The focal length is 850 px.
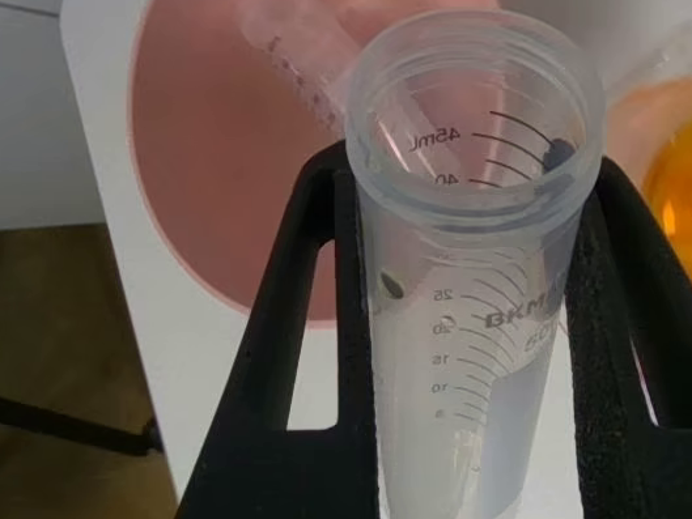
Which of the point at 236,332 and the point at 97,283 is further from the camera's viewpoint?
the point at 97,283

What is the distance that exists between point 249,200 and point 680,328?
260 millimetres

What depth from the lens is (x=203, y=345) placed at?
1.347 ft

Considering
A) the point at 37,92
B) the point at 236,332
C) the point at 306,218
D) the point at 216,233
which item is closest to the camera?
the point at 306,218

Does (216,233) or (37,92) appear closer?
(216,233)

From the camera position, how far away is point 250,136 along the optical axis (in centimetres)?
34.3

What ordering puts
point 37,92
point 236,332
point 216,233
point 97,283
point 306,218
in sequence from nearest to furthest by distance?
point 306,218 < point 216,233 < point 236,332 < point 37,92 < point 97,283

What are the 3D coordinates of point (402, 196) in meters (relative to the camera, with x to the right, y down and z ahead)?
(0.007, -0.008, 0.103)

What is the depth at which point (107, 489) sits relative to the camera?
1.627 m

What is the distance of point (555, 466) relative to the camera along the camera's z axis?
12.60 inches

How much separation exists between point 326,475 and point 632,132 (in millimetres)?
245

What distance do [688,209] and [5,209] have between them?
2.287 feet

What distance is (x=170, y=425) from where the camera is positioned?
425mm

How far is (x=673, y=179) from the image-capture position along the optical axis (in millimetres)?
284

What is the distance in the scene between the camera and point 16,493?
69.83 inches

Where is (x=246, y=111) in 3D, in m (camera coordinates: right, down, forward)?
(-0.040, -0.060, 0.342)

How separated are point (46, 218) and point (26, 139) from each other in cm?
27.2

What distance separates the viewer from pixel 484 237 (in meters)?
0.103

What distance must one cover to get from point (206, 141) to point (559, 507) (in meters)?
0.194

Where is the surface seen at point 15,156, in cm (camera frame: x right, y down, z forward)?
(-26.1, -8.2, 67.6)

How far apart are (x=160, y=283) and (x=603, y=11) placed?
9.67 inches

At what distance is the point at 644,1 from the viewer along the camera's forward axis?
286 millimetres
